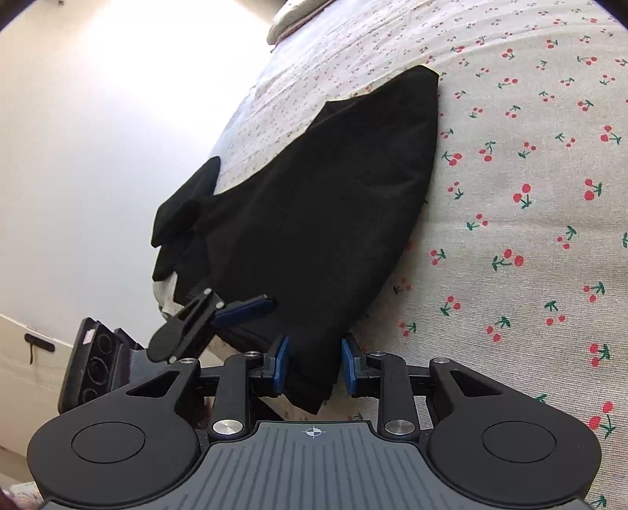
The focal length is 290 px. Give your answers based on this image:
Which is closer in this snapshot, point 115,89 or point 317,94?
point 317,94

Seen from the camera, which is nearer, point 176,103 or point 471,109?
point 471,109

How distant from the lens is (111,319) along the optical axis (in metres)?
1.21

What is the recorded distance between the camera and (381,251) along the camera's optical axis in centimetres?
19.2

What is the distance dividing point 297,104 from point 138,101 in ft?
4.38

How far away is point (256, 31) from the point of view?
1.61 metres

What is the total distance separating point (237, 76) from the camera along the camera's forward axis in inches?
61.68

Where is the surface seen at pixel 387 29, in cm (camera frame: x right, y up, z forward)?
(11.6, 39.4, 34.3)

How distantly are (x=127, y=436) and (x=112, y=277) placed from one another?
1516 millimetres

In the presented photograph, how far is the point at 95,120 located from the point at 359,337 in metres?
1.71

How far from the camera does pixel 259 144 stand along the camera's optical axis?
57.5cm

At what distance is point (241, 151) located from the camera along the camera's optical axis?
0.67m

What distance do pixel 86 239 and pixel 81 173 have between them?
1.136 ft

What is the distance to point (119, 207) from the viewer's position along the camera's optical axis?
1222 mm

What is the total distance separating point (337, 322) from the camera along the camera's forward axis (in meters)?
0.17

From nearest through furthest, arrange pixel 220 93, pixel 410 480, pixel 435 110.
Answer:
1. pixel 410 480
2. pixel 435 110
3. pixel 220 93

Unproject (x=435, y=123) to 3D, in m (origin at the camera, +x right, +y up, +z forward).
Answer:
(0.097, 0.120, 0.201)

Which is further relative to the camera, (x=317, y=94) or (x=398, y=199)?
(x=317, y=94)

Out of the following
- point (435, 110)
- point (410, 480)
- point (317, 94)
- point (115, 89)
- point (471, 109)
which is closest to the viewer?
point (410, 480)

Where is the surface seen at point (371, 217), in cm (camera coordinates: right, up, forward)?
(4.2, 4.0, 21.2)

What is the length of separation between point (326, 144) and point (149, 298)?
54.98 inches

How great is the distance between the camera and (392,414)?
0.202ft

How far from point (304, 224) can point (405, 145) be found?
0.12m
